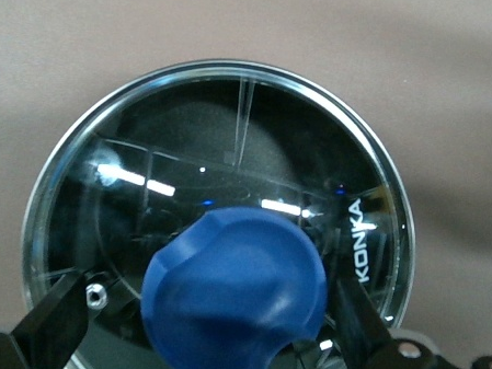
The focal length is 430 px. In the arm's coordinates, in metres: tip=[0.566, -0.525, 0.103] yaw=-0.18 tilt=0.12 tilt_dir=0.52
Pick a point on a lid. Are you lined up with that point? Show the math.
Lid: pixel (205, 136)
Where the gripper would land: (212, 302)
Error right in the picture ≈ -0.001 m
Error up in the picture ≈ 0.065 m
Picture right, in the arm's axes = (cos(yaw), sin(yaw)) = (cos(-0.18), sin(-0.18)) = (0.984, -0.179)
Picture up, in the arm's axes = (-sin(yaw), cos(yaw)) = (0.179, 0.984)
Move = error right × picture right + error up × picture up = -0.001 × (0.984, -0.179) + 0.065 × (0.179, 0.984) = (0.011, 0.064) m
Goal = tip + move = (0.566, -0.525) + (0.011, 0.064) = (0.577, -0.461) m
Length of the move = √(0.011² + 0.064²) = 0.065 m
Lined up (within 0.02 m)? 0.065 ≥ 0.02, so no
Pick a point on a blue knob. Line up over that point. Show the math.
Blue knob: pixel (233, 290)
Where the gripper would land: (212, 302)
Error right in the picture ≈ 0.006 m
Error up in the picture ≈ 0.015 m
Picture right, in the arm's axes = (cos(yaw), sin(yaw)) = (cos(-0.18), sin(-0.18)) = (0.984, -0.179)
Picture up, in the arm's axes = (-sin(yaw), cos(yaw)) = (0.179, 0.984)
Move = error right × picture right + error up × picture up = 0.006 × (0.984, -0.179) + 0.015 × (0.179, 0.984) = (0.009, 0.014) m
Goal = tip + move = (0.566, -0.525) + (0.009, 0.014) = (0.575, -0.511) m
Length of the move = √(0.009² + 0.014²) = 0.017 m
Lined up before moving (within 0.02 m)? 0.017 < 0.02, so yes
